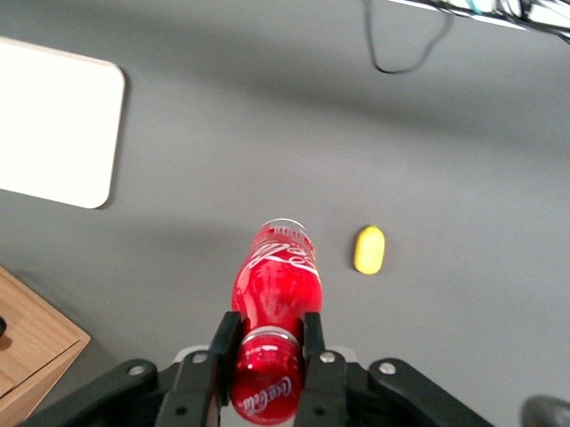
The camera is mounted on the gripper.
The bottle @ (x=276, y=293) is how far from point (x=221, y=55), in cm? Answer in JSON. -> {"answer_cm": 55.4}
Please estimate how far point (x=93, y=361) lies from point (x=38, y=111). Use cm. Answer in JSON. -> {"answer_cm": 50.1}
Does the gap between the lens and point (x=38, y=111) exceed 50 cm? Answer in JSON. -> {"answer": true}
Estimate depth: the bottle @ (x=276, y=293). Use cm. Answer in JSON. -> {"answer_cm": 15.8}
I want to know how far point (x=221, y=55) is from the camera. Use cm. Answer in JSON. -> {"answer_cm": 59.9}
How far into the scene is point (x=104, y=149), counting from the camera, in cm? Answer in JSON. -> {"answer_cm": 63.1}
